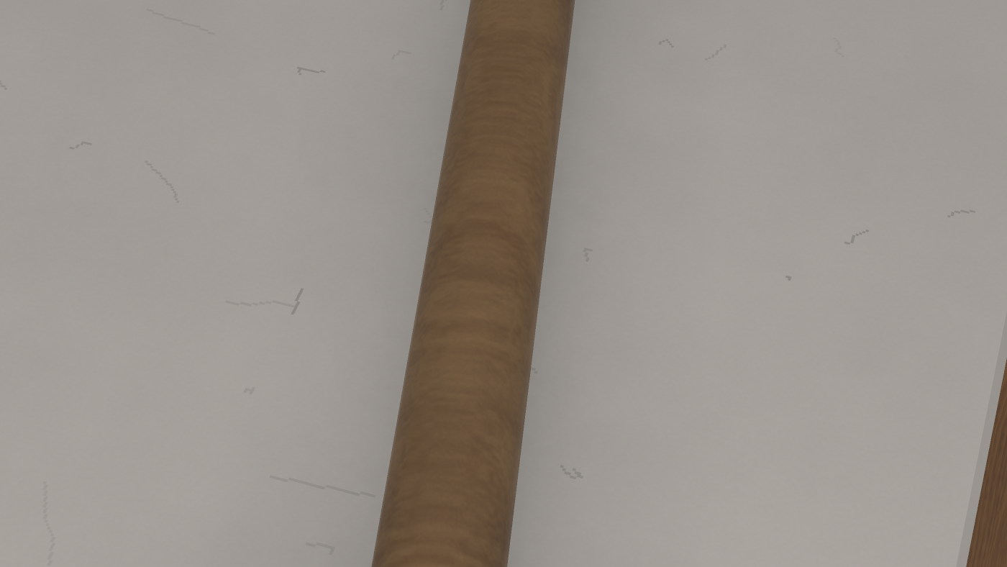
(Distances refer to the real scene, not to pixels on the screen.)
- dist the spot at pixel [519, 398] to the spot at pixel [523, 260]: 3.4 centimeters
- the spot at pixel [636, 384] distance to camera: 41.1 centimeters
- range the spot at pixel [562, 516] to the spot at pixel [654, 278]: 6.7 centimeters
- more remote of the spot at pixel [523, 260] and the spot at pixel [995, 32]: The spot at pixel [995, 32]
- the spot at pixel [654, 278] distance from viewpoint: 43.1 centimeters
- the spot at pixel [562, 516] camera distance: 38.8 centimeters
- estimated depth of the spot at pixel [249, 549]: 38.2 centimeters
